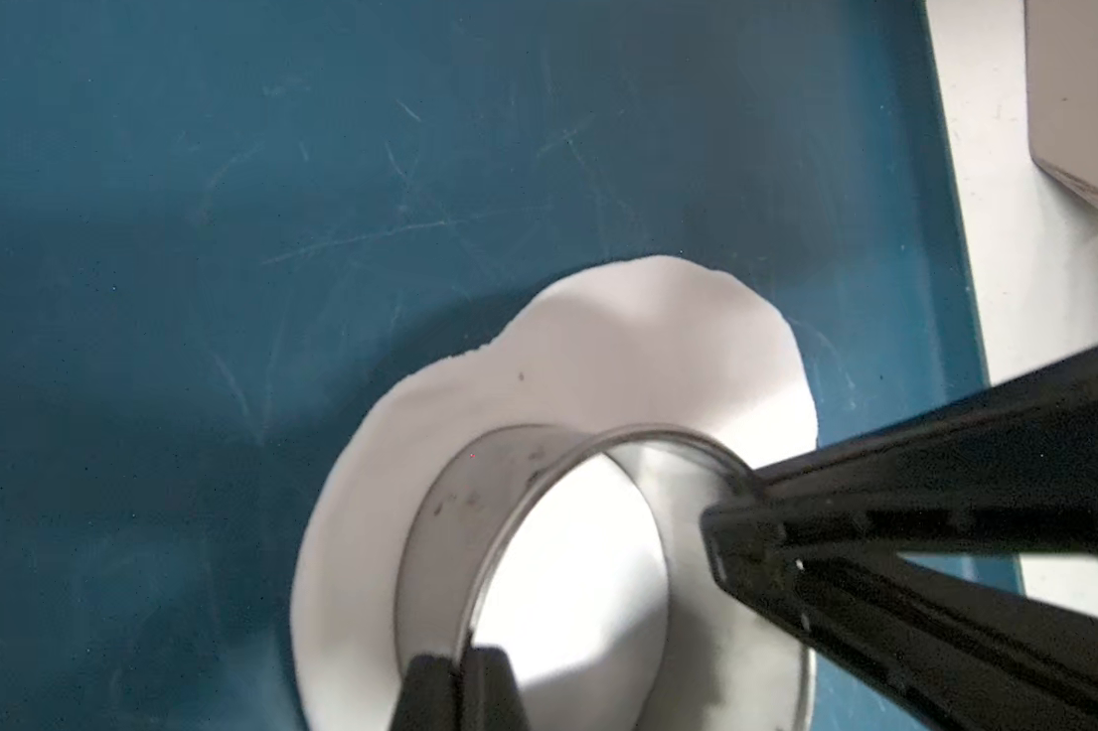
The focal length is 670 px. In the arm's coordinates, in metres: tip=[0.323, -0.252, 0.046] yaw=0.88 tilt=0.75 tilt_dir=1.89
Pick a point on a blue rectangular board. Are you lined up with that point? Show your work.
Blue rectangular board: at (147, 130)
Going straight down, the gripper lands at: (431, 644)
Gap right in the image ≈ -0.046 m
Gap up in the image ≈ 0.078 m
Image right, in the arm's axes = (cos(yaw), sin(yaw)) = (cos(0.88), sin(0.88)) = (0.637, 0.771)
Image up, in the arm's axes = (-sin(yaw), cos(yaw)) = (-0.771, 0.637)
Move = gap right × image right + gap up × image up = -0.046 × (0.637, 0.771) + 0.078 × (-0.771, 0.637) = (-0.089, 0.014) m
New position = tip + move = (0.323, -0.252) + (-0.089, 0.014) = (0.234, -0.238) m
Length of the move = √((-0.089)² + 0.014²) = 0.090 m
Lined up (within 0.02 m)? 0.090 ≥ 0.02, so no
